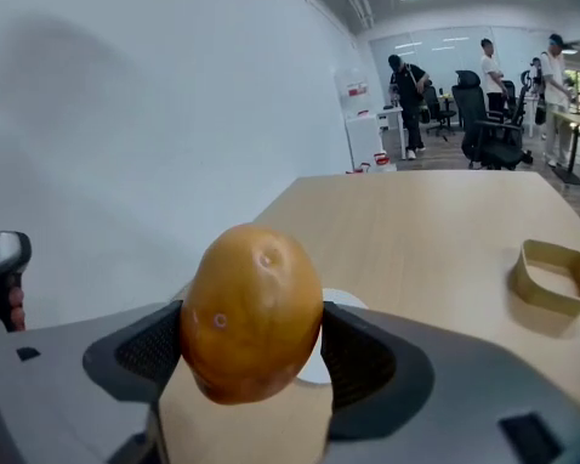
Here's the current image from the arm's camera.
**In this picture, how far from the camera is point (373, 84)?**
Roughly 3.114m from the viewpoint.

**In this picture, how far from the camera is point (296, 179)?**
Roughly 0.850m from the viewpoint.

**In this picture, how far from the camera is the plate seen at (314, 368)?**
Roughly 0.221m from the viewpoint.

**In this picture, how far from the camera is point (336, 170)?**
Roughly 1.334m from the viewpoint.

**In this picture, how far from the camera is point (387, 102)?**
Roughly 3.596m from the viewpoint.

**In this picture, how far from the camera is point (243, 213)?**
Roughly 0.586m from the viewpoint.

